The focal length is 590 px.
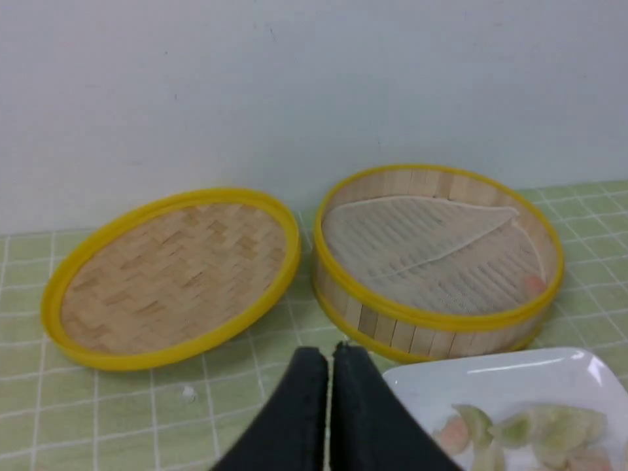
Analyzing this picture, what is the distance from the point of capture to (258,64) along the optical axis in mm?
605

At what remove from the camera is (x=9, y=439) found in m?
0.487

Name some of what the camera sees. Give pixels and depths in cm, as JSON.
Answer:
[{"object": "pinkish dumpling", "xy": [453, 434], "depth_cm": 49.8}, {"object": "white square plate", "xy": [524, 375], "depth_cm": 54.5}, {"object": "shallow woven lid", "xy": [174, 277], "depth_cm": 61.5}, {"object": "steamer basket", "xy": [439, 324], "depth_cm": 52.1}]

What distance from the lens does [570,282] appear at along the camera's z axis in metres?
0.671

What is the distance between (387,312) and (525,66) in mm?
347

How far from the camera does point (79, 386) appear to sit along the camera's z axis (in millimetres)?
530

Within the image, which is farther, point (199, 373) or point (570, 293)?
point (570, 293)

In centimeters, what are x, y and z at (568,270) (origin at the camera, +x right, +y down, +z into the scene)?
(29.6, 4.1, 68.7)

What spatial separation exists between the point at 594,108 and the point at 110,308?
620 millimetres

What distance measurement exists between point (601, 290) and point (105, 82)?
0.573m

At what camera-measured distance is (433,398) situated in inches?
20.76

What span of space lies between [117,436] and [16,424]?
8.6cm

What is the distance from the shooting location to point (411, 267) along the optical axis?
624mm

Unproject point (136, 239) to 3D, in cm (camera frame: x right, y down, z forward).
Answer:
(-19.9, 0.4, 66.5)

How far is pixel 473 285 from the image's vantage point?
61.2 centimetres

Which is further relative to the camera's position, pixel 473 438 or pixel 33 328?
pixel 33 328

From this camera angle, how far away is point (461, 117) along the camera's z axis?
705 millimetres

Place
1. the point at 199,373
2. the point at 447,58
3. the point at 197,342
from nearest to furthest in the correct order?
the point at 197,342, the point at 199,373, the point at 447,58
